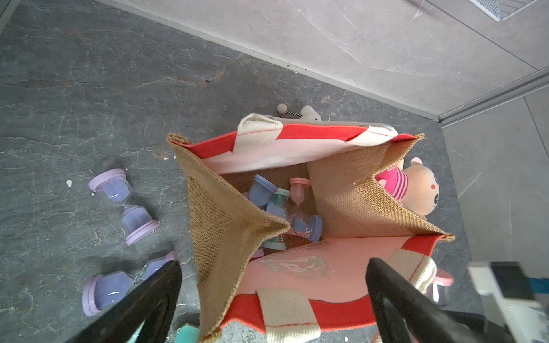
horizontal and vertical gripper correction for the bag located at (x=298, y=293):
2.0 cm right and 7.0 cm down
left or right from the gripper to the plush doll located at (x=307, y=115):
Right
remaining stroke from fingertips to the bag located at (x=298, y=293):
3.2 cm
